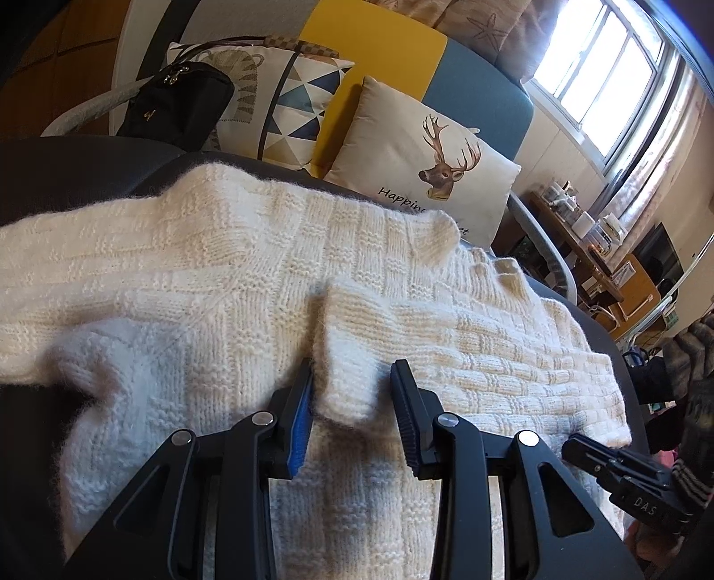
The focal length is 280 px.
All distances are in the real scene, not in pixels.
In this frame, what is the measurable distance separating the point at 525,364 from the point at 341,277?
0.527 ft

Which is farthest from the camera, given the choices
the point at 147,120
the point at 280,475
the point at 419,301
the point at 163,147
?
the point at 147,120

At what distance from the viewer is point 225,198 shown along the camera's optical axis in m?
0.14

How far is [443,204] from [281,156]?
0.40 metres

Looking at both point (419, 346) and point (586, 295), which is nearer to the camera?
point (419, 346)

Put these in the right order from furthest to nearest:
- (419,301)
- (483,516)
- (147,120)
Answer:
(147,120), (419,301), (483,516)

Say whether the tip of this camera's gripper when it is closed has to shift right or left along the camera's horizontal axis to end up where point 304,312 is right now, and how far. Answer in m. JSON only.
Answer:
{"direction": "left", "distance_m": 0.023}

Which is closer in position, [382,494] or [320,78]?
[382,494]

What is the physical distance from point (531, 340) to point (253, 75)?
673 millimetres

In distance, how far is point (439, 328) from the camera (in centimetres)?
16.4

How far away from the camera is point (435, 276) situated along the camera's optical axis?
0.651 ft

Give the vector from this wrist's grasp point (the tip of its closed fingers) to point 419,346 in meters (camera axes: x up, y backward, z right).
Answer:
(0.008, -0.018, 0.038)

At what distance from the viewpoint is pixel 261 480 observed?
0.182 feet

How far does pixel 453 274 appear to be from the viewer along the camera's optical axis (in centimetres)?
21.0

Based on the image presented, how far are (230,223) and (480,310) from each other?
0.610 ft

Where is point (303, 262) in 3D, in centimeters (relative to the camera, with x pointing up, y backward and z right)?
(2.0, -15.4, -2.7)

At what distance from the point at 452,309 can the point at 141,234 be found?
0.642 feet

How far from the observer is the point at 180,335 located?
3.89 inches

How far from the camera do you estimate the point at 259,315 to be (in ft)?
0.40

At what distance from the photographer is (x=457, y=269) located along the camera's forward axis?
8.58 inches

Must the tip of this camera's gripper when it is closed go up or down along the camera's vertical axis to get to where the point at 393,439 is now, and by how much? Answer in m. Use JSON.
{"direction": "down", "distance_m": 0.027}

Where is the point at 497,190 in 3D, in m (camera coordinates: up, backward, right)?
(0.293, -0.635, 0.399)

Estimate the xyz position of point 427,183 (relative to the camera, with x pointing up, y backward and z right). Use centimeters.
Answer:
(27.1, -59.3, 17.8)

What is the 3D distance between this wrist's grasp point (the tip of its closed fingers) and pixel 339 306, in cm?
3.1

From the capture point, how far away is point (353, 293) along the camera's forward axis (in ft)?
0.46

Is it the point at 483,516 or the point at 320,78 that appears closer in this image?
the point at 483,516

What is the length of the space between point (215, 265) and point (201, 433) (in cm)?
8.1
